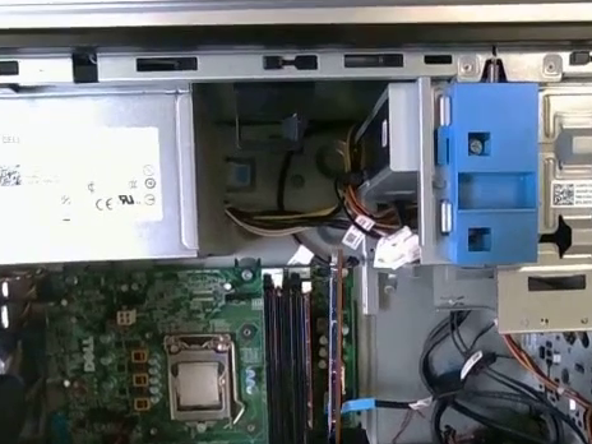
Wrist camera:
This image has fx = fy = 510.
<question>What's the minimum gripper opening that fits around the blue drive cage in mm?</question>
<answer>It's about 43 millimetres across.</answer>
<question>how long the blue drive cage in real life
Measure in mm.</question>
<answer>Roughly 82 millimetres at its longest.</answer>
